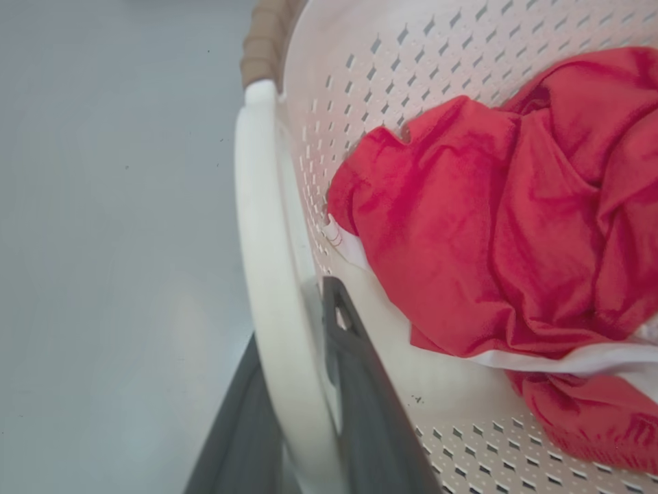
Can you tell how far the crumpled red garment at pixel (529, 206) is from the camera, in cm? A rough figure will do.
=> Around 18 cm
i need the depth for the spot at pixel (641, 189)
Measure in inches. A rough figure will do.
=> Around 6 in
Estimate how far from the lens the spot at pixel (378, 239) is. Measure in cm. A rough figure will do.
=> Around 19 cm
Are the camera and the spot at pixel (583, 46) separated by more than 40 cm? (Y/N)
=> N
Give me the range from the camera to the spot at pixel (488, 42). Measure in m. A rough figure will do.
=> Around 0.15 m
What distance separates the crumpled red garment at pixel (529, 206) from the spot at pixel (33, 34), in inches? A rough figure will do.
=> Around 22 in
